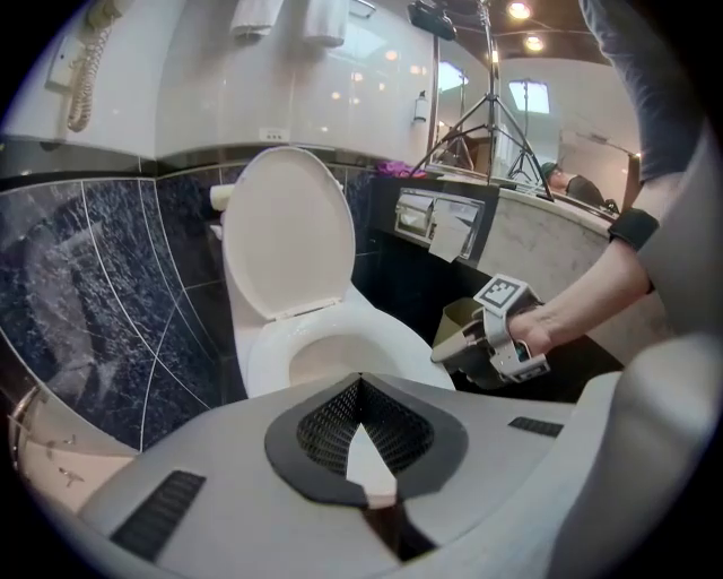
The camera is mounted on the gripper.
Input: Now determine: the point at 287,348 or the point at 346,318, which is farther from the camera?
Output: point at 346,318
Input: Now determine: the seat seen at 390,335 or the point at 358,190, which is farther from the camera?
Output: point at 358,190
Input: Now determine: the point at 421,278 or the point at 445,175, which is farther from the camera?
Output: point at 421,278
